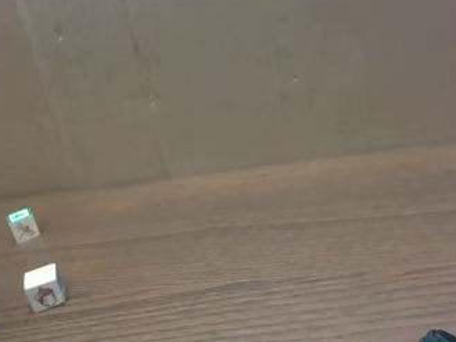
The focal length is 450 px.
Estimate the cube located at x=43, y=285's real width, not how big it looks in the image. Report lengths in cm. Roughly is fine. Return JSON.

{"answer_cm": 3}

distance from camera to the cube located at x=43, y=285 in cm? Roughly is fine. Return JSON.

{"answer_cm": 42}

